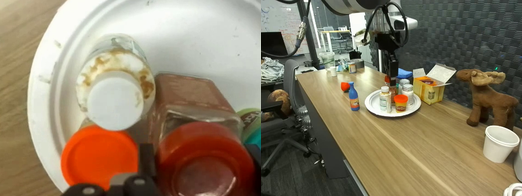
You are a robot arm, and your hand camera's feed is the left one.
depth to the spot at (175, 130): 6.0 in
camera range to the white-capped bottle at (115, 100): 6.0 in
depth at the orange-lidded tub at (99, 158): 8.2 in
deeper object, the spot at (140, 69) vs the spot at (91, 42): the spot at (91, 42)
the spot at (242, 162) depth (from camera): 5.6 in
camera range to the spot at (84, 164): 8.2 in
